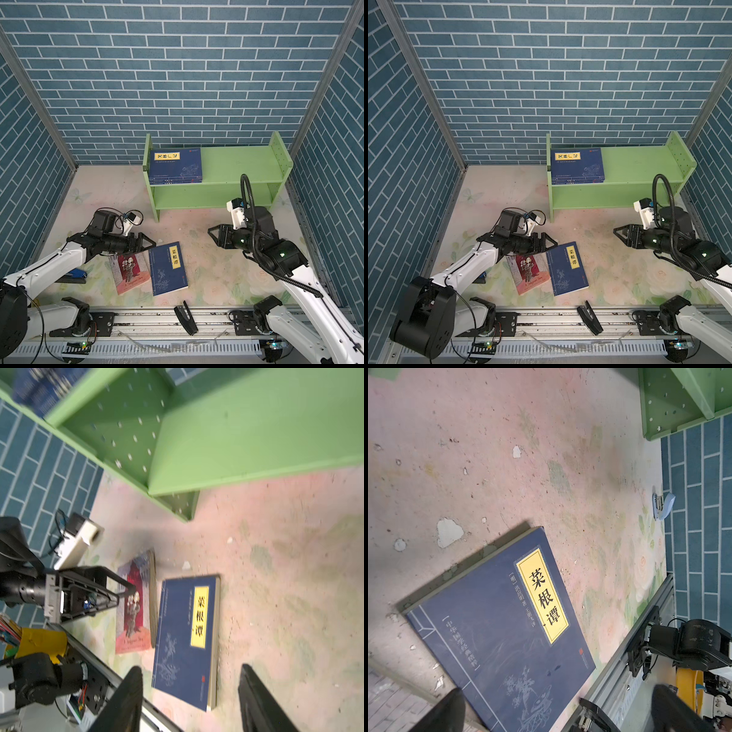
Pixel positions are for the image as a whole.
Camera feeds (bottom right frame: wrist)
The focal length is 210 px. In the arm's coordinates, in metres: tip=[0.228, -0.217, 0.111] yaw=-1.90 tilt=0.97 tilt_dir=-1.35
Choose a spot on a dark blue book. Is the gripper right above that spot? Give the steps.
Dark blue book: pixel (499, 628)
Spot straight below the gripper: (452, 646)
Gap right in the image ≈ 0.039 m
Gap up in the image ≈ 0.005 m
Image right, in the arm's axes = (cos(yaw), sin(yaw)) = (cos(-1.90), sin(-1.90)) = (-0.323, -0.946)
Image up, in the arm's axes = (-sin(yaw), cos(yaw)) = (0.946, -0.323)
Move = gap right × image right + gap up × image up = 0.039 × (-0.323, -0.946) + 0.005 × (0.946, -0.323) = (-0.008, -0.039) m
Target = tip + move = (0.228, -0.217) + (-0.008, -0.039) = (0.220, -0.256) m
Length of the move = √((-0.008)² + (-0.039)²) = 0.040 m
Lined up (within 0.02 m)? 0.040 ≥ 0.02, so no
